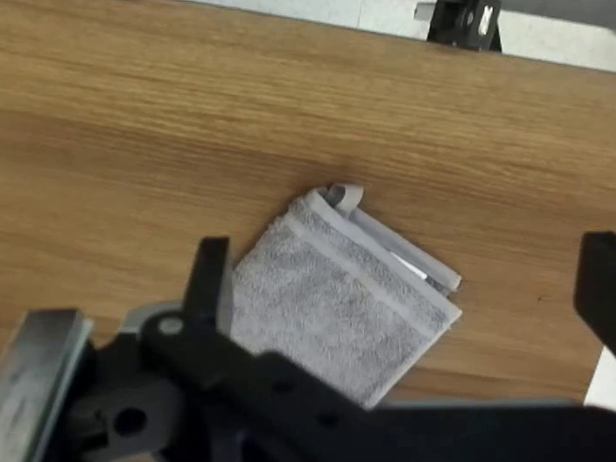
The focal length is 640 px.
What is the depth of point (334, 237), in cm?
52.9
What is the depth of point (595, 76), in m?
0.50
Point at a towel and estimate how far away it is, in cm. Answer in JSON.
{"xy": [334, 302], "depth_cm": 54.9}
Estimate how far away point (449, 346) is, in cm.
56.8
